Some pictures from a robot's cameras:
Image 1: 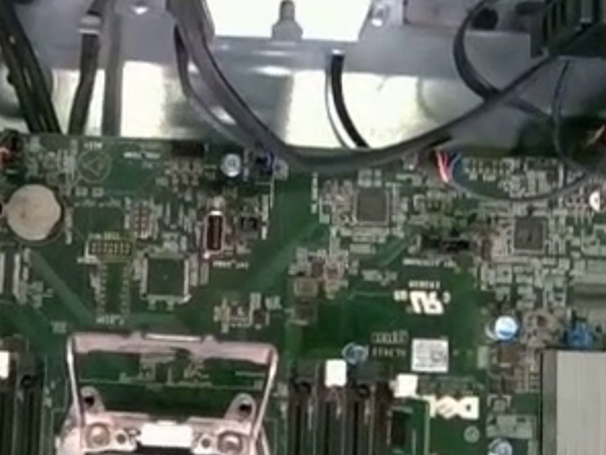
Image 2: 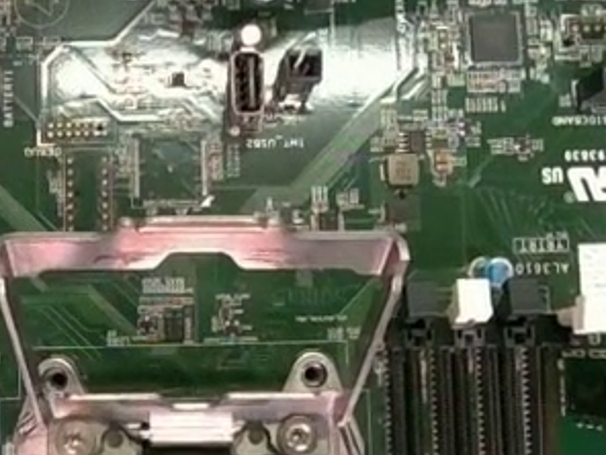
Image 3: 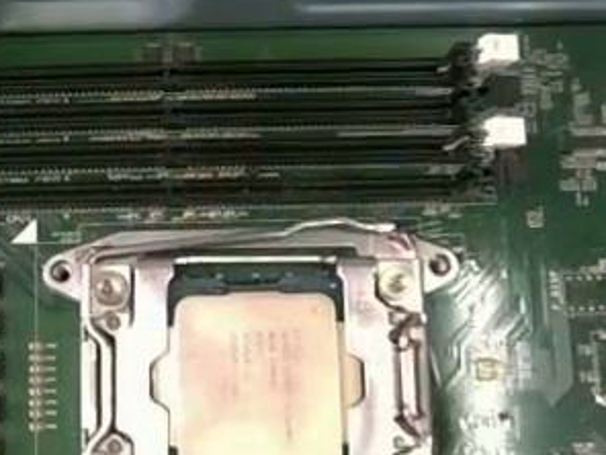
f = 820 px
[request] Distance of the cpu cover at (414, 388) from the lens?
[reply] 0.198 m
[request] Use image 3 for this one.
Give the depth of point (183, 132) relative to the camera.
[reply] 0.206 m
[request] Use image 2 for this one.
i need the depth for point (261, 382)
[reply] 0.175 m
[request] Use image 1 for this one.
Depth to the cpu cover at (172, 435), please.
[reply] 0.276 m
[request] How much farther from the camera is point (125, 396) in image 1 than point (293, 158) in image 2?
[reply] 0.098 m
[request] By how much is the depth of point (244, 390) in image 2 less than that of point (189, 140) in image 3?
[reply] 0.032 m
